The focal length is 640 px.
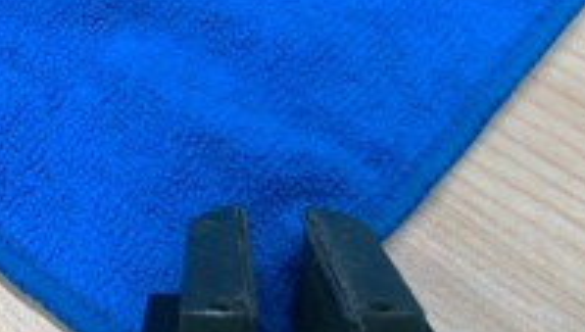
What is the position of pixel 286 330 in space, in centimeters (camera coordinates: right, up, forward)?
(-0.1, -2.4, 9.3)

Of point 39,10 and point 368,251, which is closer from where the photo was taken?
point 368,251

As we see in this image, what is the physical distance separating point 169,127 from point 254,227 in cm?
2.5

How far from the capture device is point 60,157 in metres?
0.108

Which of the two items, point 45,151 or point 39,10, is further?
point 39,10

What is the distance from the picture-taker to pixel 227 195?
104 mm

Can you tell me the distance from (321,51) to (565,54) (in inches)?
2.22

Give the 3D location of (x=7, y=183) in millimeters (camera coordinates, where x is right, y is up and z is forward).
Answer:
(-48, -3, 104)

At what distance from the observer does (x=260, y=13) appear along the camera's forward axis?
0.132 metres

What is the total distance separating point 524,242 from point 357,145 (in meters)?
0.039

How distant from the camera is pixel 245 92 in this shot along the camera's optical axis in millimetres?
118

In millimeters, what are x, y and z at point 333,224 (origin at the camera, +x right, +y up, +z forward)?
(6, -9, 92)

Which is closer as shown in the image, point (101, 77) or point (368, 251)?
point (368, 251)

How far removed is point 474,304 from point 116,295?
64mm

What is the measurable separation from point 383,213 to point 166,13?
0.197ft

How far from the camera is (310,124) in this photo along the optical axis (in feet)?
0.374

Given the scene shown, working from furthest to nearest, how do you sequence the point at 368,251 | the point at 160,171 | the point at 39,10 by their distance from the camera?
the point at 39,10
the point at 160,171
the point at 368,251

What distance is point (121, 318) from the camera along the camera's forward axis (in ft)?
0.312

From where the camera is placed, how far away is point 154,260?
96 mm

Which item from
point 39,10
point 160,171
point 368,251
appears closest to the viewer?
point 368,251

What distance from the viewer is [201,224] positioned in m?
0.091

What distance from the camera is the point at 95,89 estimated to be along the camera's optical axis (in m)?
0.118

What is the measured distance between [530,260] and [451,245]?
0.015 metres
